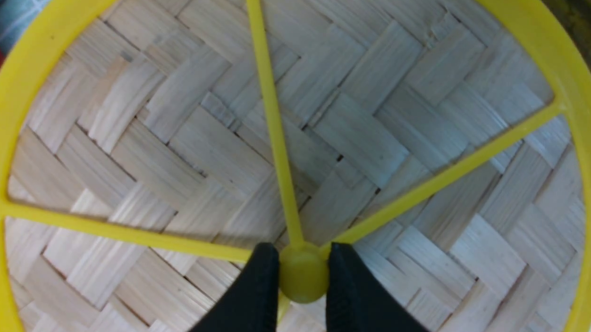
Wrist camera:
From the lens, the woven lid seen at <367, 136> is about 139 millimeters away.
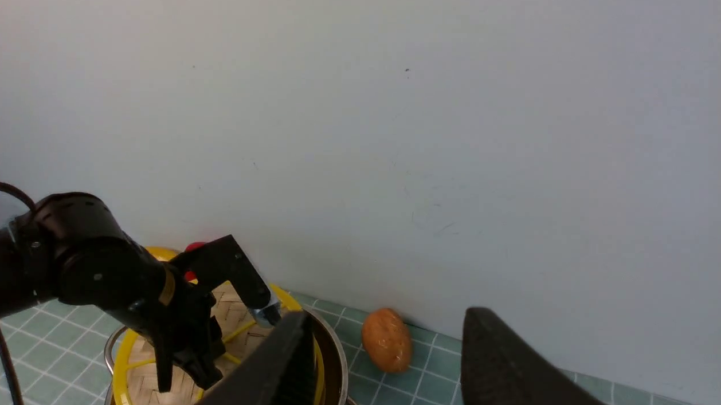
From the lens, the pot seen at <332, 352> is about 655 millimeters away.
